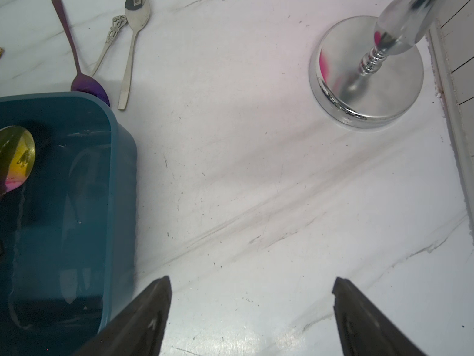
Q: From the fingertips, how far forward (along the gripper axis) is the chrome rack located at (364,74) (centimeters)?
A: Around 23.2 cm.
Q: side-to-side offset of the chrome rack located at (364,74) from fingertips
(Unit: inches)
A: Right: 5.8 in.
